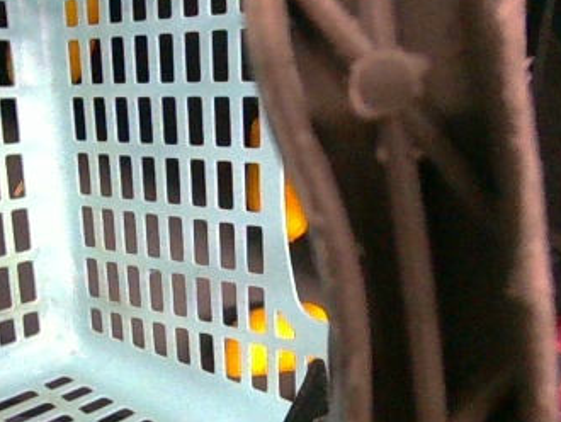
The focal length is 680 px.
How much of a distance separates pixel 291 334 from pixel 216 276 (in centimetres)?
4.7

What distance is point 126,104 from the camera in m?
0.322

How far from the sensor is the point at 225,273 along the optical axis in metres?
0.303

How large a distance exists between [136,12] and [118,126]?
0.185ft

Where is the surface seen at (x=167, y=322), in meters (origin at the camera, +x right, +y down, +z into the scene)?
(-0.055, 0.054, 0.331)

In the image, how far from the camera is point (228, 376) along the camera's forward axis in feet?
1.039

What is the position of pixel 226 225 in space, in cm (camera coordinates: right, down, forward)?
(-2.4, 0.7, 30.7)

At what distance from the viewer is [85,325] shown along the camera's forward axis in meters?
0.361

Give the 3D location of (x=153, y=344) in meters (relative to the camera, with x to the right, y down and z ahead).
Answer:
(-0.063, 0.067, 0.340)

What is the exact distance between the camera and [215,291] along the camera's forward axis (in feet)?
1.021

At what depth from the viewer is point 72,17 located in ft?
1.065

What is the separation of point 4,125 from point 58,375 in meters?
0.128

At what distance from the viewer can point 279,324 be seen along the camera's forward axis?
0.941 feet

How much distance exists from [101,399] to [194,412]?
1.97 inches

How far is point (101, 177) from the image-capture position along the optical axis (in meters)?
0.348

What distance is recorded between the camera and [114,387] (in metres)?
0.339

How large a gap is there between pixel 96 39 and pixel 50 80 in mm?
33
